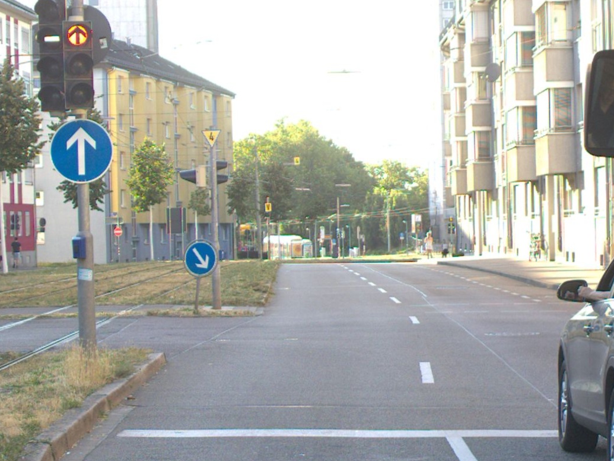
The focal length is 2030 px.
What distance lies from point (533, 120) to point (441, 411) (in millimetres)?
58201

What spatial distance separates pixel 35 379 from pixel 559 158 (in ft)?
160

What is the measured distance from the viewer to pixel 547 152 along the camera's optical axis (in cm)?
7479

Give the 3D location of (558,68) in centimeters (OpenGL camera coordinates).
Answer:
(825, 528, -6669)

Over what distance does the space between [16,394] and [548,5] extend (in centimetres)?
5834

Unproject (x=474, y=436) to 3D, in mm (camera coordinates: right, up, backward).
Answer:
(1269, -1554, -15396)

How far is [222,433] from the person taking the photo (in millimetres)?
15649

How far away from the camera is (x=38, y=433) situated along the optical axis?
14371mm

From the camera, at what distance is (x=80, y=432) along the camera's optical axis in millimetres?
14504

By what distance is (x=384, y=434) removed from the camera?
1554 centimetres

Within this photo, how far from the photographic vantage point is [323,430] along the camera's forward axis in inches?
623

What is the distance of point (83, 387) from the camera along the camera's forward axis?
1854 centimetres

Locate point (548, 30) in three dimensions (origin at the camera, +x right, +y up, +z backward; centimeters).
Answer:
(891, 731, -7497)

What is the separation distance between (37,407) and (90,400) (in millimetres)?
452

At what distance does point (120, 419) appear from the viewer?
16466mm

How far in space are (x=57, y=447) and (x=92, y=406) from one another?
263cm

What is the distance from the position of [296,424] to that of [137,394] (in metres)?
2.66

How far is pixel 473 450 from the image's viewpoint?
1463 cm
